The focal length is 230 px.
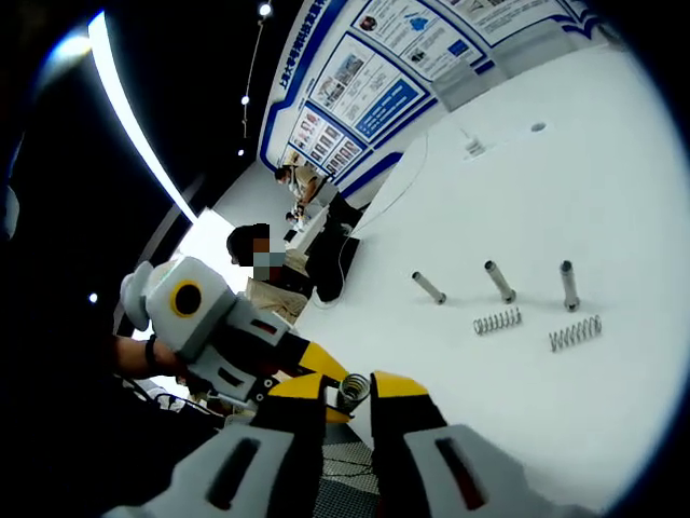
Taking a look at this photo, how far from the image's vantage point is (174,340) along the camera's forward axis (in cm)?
12.1

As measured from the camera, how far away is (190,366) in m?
0.135

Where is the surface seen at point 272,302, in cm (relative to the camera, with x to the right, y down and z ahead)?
(-32.4, 14.9, 90.8)

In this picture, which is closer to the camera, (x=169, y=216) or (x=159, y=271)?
(x=159, y=271)

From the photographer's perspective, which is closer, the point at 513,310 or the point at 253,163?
the point at 513,310

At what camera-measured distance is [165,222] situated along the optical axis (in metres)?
2.774

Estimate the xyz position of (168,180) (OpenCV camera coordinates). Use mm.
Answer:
(-2097, -1005, 1873)

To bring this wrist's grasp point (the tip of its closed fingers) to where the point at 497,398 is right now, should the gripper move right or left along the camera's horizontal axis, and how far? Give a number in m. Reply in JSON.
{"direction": "right", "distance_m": 0.126}

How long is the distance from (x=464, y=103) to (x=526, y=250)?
1.855m

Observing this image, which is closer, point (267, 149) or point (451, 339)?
point (451, 339)

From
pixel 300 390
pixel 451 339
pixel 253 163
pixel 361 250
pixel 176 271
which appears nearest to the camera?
pixel 300 390

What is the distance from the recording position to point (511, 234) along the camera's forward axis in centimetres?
23.8

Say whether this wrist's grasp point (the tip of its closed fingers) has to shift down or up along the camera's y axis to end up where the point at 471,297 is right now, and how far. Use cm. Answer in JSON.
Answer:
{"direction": "up", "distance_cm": 2.6}

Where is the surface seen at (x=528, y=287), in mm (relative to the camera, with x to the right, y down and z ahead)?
(186, 21, 181)

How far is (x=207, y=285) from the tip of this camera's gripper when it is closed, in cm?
12.2

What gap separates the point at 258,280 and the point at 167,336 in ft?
2.801

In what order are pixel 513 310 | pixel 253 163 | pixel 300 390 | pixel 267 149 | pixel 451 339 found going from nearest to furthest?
pixel 300 390 < pixel 513 310 < pixel 451 339 < pixel 267 149 < pixel 253 163

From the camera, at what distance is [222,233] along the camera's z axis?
3.954m

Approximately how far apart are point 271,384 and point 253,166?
5.203 metres

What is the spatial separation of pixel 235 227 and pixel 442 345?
461.7 centimetres

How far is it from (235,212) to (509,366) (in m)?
4.816

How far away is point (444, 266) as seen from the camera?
1.050 ft

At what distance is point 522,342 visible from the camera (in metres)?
0.157

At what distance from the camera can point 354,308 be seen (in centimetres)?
47.3

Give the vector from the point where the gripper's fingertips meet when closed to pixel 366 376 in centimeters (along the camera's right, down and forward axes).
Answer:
(2.1, 9.9, 18.3)

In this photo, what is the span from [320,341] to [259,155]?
189.15 inches

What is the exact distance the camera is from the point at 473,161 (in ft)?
1.369
